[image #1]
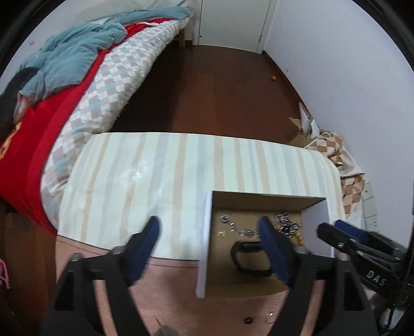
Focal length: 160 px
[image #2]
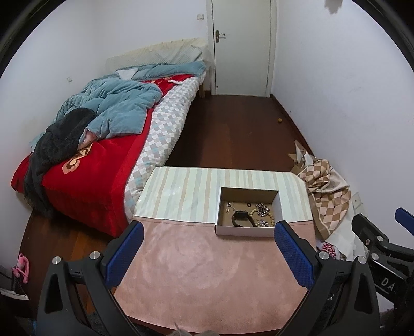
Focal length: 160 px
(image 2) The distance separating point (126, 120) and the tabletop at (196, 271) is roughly 73 cm.
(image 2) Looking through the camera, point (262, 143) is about 139 cm away.
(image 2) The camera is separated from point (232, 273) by 35 cm.
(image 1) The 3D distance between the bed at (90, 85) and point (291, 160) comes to 57 cm.
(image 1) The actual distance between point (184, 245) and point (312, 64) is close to 142 cm.
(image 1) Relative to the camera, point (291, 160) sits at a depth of 29 cm.
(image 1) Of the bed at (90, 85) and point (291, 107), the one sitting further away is point (291, 107).
